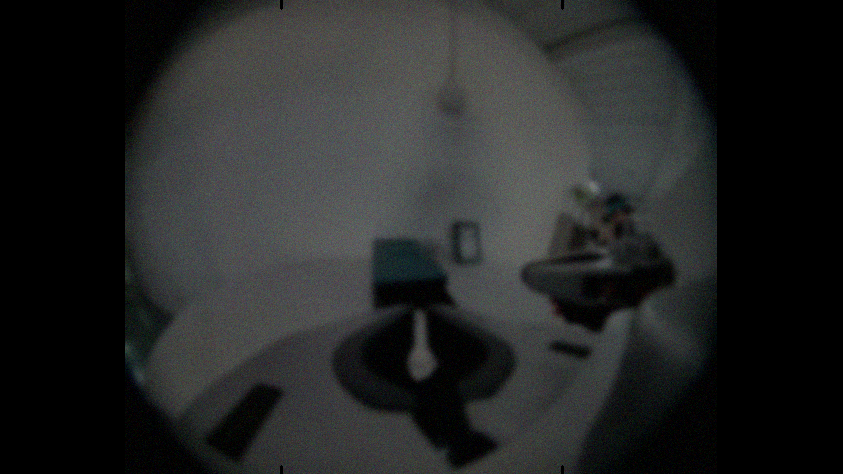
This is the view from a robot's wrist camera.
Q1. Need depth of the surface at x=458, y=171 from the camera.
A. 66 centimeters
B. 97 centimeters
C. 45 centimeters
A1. C.

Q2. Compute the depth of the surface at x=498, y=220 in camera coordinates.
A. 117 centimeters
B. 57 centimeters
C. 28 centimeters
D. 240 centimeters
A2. B.

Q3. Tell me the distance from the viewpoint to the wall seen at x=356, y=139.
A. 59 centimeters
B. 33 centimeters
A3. B.

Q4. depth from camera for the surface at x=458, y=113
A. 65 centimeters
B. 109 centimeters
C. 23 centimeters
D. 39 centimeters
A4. D.

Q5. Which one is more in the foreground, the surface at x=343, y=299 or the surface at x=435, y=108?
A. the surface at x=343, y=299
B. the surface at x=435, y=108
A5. A.

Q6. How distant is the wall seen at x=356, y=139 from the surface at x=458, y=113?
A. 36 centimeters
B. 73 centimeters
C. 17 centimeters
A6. A.

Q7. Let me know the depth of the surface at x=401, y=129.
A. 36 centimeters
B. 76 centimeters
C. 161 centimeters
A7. A.

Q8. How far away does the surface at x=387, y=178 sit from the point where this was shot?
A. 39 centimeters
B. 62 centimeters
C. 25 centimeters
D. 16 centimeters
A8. A.

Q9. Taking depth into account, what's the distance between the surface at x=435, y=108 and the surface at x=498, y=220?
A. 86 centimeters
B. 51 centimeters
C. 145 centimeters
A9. B.

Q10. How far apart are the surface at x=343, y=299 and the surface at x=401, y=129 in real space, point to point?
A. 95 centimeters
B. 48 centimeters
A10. B.

